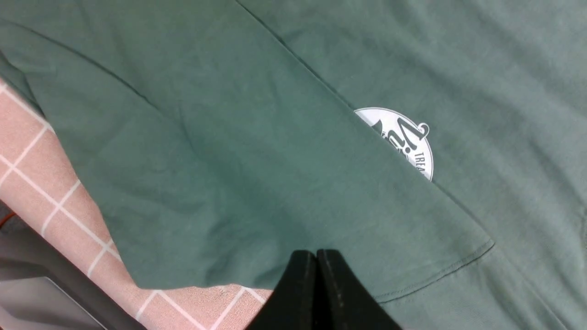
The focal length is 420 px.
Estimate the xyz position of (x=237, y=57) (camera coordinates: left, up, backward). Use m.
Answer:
(0.050, 0.089, -0.319)

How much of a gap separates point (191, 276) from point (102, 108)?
14.6 cm

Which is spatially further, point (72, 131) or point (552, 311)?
point (72, 131)

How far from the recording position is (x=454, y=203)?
0.290 m

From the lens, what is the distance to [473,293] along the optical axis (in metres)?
0.288

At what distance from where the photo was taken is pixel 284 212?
1.000 ft

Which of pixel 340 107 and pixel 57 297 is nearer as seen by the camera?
pixel 340 107

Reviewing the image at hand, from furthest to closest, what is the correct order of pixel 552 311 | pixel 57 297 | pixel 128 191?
pixel 57 297 → pixel 128 191 → pixel 552 311

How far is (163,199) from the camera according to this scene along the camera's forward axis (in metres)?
0.312

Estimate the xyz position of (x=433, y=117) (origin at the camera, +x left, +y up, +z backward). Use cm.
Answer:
(-9.4, 4.0, -29.9)

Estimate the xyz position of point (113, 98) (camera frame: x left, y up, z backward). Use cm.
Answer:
(14.6, 5.7, -32.4)

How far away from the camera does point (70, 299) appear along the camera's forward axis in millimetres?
560

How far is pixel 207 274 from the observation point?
0.310 metres

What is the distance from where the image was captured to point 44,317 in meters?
0.498

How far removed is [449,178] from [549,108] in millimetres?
86

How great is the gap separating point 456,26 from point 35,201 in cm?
34.7

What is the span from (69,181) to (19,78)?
9.4 centimetres

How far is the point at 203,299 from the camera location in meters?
0.311

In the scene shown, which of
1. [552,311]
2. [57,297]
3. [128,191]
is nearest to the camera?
[552,311]

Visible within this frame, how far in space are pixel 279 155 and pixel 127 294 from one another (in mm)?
157

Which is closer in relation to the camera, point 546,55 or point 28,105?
point 546,55

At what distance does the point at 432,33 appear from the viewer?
0.305 meters

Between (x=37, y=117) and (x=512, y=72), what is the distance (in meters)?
0.365
